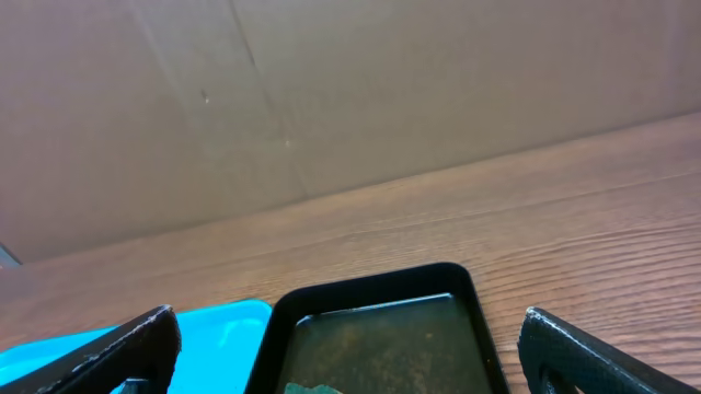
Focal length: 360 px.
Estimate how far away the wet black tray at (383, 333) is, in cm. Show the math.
Physical size ≈ 19.2 cm
Opposite edges: (267, 328), (487, 328)
Apparent size = 487 - 267 = 220 px
Distance = focal length × physical size / apparent size = 360 × 19.2 / 220 = 31.4 cm
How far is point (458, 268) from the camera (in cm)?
32.2
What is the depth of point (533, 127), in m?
0.56
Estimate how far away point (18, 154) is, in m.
0.67
